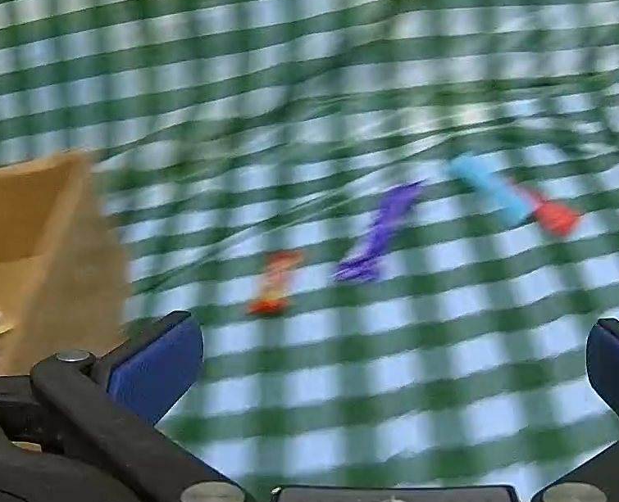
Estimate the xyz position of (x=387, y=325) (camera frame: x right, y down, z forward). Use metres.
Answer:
(0.058, 0.057, 0.462)

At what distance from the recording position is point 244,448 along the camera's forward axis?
40.0cm

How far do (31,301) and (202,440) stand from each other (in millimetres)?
148

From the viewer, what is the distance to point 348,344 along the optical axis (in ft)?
1.494

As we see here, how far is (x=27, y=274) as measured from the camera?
1.830ft

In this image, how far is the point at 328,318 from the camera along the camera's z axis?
0.479m

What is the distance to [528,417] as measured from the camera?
1.193ft

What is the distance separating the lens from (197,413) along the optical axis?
0.434m

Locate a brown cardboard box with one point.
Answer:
(74,218)

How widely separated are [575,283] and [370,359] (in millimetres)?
167

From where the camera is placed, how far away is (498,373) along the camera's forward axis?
399mm

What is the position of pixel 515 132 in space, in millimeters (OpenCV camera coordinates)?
(215, -123, 609)

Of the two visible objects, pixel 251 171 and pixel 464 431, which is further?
pixel 251 171

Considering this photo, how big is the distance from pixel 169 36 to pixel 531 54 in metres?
0.425

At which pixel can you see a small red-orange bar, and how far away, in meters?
(275, 282), 0.520 meters

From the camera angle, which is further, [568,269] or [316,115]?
[316,115]

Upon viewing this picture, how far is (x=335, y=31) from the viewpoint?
641mm

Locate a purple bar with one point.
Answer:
(381,234)

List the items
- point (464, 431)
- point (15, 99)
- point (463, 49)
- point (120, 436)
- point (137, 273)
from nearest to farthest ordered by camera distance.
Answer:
1. point (120, 436)
2. point (464, 431)
3. point (137, 273)
4. point (463, 49)
5. point (15, 99)
